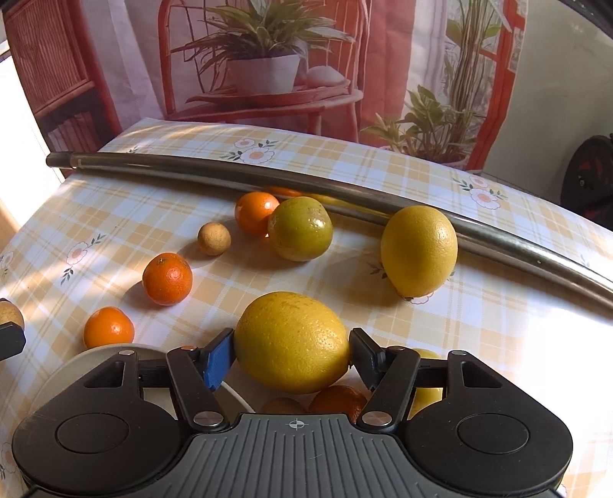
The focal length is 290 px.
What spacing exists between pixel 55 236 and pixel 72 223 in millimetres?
28

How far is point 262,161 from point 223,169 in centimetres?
6.5

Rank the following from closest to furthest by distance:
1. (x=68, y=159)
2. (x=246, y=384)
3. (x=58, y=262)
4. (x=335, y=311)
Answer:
(x=246, y=384), (x=335, y=311), (x=58, y=262), (x=68, y=159)

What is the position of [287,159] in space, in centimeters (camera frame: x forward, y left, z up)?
(30.7, 0.8, 12.2)

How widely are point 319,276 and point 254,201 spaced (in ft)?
0.248

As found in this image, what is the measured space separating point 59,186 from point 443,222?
50.9cm

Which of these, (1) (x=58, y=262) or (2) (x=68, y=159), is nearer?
(1) (x=58, y=262)

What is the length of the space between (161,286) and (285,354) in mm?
114

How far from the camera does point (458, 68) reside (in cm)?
48.6

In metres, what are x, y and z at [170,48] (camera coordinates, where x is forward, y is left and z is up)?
(0.378, 0.230, 0.408)

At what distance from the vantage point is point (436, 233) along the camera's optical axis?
16.3 centimetres

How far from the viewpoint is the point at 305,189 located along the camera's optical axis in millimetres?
234

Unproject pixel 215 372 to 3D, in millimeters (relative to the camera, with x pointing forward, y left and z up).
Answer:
(101, 30, -39)

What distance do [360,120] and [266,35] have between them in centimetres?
29.9

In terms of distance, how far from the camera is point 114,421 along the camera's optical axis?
50 millimetres

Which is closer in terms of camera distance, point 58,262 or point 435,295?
point 435,295

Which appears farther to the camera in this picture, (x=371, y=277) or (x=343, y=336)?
(x=371, y=277)

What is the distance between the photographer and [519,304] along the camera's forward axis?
0.181 m

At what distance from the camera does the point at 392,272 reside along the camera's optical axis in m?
0.182

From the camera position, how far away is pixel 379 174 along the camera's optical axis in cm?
28.6

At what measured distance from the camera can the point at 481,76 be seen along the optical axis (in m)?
0.492

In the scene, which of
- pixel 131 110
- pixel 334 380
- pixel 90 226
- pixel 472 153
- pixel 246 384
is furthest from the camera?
pixel 472 153

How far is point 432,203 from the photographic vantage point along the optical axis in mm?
256
